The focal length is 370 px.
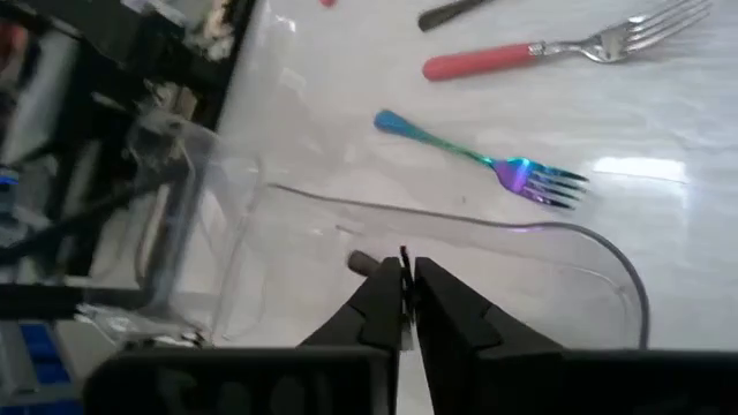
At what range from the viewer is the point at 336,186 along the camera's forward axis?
0.388 meters

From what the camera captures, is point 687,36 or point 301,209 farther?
point 301,209

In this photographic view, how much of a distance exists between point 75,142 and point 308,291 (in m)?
0.757

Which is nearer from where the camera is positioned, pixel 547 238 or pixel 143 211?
pixel 547 238

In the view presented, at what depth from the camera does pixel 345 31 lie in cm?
43.6

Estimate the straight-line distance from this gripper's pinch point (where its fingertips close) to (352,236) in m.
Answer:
0.251

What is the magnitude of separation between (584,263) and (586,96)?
112 millimetres

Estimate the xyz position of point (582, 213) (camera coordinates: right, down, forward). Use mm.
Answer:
(132, 2, 235)

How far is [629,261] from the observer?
0.214m

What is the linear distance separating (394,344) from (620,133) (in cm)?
23.8

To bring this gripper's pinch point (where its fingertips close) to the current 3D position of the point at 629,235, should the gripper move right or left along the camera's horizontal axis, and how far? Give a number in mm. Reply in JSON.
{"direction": "right", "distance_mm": 139}

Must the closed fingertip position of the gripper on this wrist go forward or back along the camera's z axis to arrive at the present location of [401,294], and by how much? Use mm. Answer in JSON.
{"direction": "back", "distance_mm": 28}

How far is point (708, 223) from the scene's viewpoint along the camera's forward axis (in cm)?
19.4

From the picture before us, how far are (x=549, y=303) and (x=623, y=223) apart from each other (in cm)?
6.5

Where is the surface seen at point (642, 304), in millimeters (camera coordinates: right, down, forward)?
(149, 53, 205)

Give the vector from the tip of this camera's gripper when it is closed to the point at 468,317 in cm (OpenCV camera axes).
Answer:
(0.7, 0.1, -4.0)

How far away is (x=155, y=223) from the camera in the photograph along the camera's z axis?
60.7 centimetres

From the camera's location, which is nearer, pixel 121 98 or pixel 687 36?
pixel 687 36

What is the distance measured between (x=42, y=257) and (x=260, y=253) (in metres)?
0.279

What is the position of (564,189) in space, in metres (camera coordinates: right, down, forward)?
(0.125, -0.013, 0.245)

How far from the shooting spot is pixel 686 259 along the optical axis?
0.646ft

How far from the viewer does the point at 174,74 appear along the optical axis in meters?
0.546

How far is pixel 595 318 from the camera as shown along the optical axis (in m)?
0.219

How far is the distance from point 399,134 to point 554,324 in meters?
0.203

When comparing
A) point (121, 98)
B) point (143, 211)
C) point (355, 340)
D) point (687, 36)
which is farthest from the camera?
point (121, 98)

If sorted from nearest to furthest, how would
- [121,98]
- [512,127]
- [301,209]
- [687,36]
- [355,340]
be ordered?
[355,340] → [687,36] → [512,127] → [301,209] → [121,98]

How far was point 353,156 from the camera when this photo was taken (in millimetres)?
382
